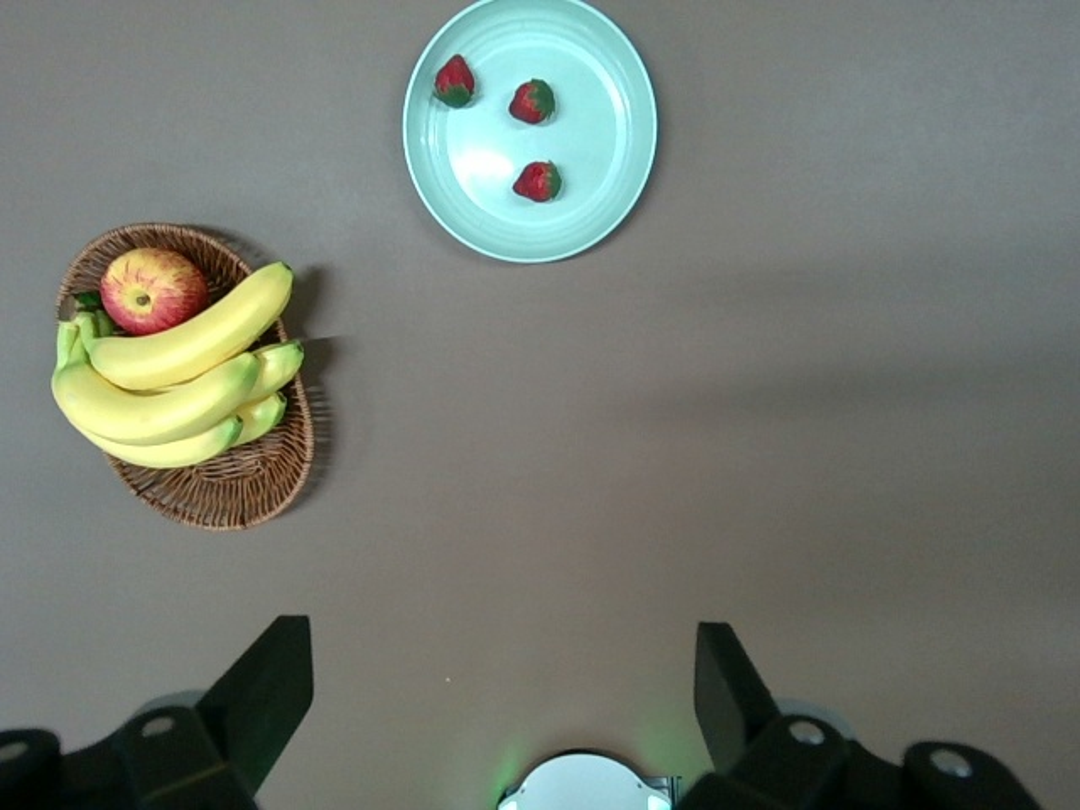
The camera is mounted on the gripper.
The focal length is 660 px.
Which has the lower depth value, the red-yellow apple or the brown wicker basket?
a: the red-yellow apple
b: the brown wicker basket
a
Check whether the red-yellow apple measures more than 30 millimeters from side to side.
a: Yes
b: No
a
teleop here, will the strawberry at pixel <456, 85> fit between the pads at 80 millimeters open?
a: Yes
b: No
a
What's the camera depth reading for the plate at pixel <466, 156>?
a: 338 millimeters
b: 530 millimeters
b
